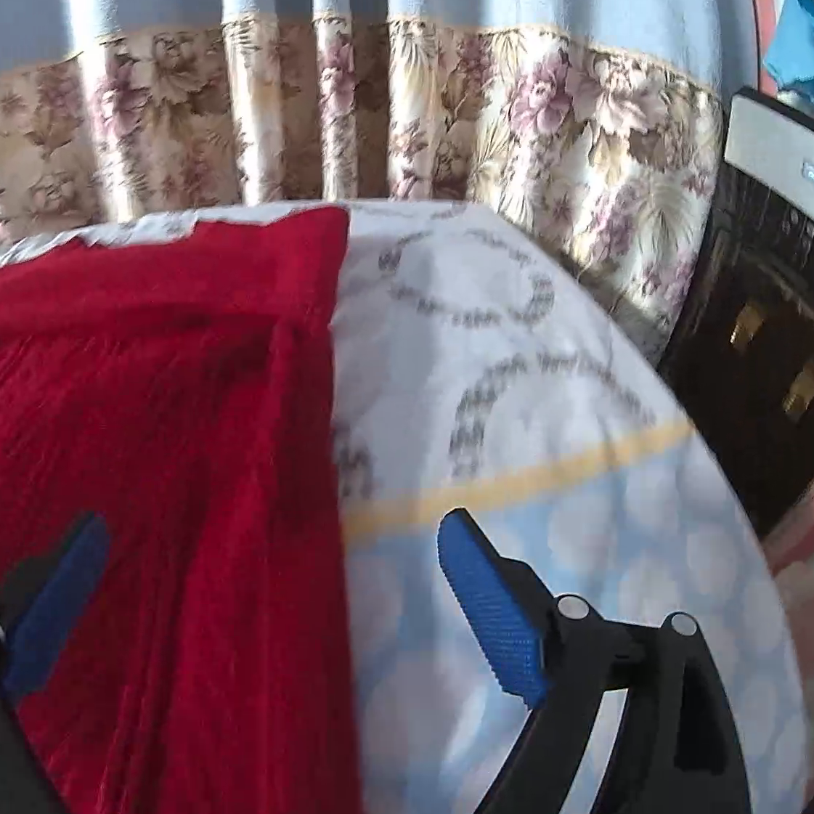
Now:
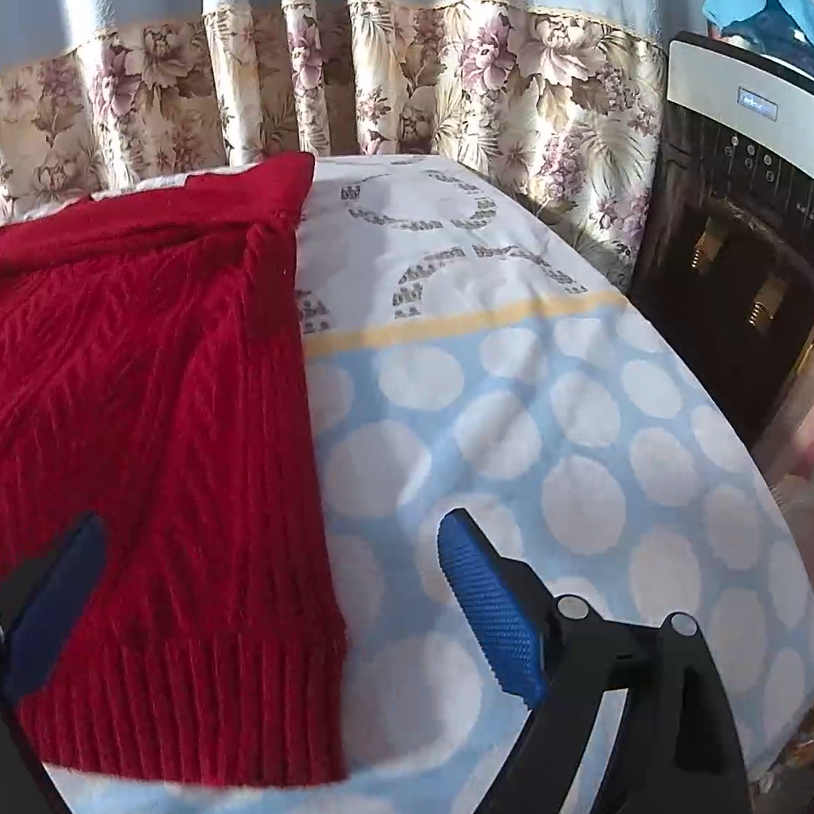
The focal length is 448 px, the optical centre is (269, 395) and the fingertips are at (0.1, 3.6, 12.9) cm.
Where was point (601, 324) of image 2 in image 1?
[671, 473]
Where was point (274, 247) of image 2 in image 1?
[304, 364]
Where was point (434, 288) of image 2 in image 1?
[496, 426]
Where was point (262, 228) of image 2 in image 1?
[290, 332]
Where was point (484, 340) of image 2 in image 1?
[553, 512]
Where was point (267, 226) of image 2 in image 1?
[296, 329]
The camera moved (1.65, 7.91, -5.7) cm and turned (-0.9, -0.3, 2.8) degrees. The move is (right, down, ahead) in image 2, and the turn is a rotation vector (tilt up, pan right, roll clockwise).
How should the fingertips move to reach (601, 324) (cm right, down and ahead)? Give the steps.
In image 1: (671, 473)
Lens distortion: too large to triangulate
Depth by eye ≈ 23.9 cm
Right of the camera ≈ 22.5 cm
Down from the camera ≈ -4.8 cm
Offset = (right, down, depth) - fingertips = (22.5, -4.8, 23.9) - (0.1, 3.6, 12.9) = (22.4, -8.4, 11.0) cm
Between the fingers? no
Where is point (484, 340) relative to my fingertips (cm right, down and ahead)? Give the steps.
In image 1: (553, 512)
Lens distortion: too large to triangulate
Depth by eye ≈ 23.8 cm
Right of the camera ≈ 12.5 cm
Down from the camera ≈ -3.2 cm
Offset = (right, down, depth) - fingertips = (12.5, -3.2, 23.8) - (0.1, 3.6, 12.9) = (12.4, -6.8, 10.9) cm
Between the fingers? no
